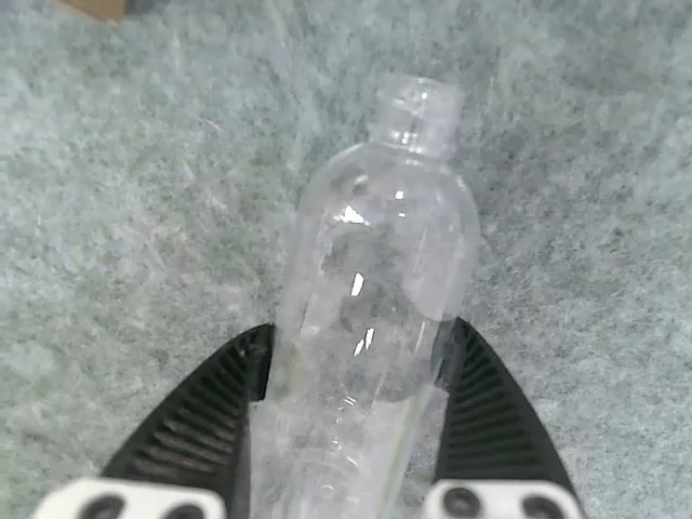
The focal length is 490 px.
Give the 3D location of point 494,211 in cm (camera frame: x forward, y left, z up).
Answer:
(13.0, -3.7, 1.3)

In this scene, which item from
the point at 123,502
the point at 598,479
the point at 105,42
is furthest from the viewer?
the point at 598,479

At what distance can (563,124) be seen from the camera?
12.5 centimetres

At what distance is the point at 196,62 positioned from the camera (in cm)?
11.5

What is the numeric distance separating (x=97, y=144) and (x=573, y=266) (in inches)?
5.06

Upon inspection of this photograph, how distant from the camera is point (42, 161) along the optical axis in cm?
11.9

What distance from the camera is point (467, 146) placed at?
124 mm

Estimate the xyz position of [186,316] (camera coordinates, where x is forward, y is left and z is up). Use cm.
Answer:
(13.3, 4.6, -1.5)

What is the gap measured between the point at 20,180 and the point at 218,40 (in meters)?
0.06

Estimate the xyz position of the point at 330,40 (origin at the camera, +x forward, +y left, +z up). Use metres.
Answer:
(0.115, 0.006, 0.052)

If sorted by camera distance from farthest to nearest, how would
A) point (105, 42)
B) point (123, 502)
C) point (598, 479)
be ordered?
1. point (598, 479)
2. point (105, 42)
3. point (123, 502)

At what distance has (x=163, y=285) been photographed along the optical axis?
13.0 cm

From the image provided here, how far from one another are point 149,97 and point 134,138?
0.01 metres

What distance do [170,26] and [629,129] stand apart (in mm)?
116

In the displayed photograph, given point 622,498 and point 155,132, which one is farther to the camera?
point 622,498

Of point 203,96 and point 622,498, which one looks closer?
point 203,96

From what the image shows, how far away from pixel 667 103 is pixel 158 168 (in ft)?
0.43

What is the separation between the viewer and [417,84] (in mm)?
119

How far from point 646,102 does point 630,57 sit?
0.01 metres

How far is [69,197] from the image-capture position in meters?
0.12

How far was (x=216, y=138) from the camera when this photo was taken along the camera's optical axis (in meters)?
0.12

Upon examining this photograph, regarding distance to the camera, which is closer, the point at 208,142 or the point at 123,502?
the point at 123,502

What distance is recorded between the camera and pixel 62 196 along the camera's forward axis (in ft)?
0.40
